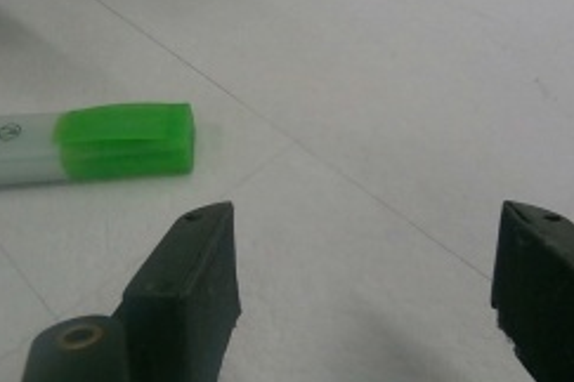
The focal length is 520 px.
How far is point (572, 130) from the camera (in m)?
0.184
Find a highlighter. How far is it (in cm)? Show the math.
Pixel: (10, 147)
Edge pixels: (4, 117), (9, 185)
Size in the image = √((9 − 4)² + (185 − 117)²) = 68 px
Real size ≈ 2.2 cm
Depth = focal length × real size / size in the image = 520 × 2.2 / 68 = 16.8 cm
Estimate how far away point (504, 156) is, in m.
0.176
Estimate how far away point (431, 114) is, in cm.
18.8
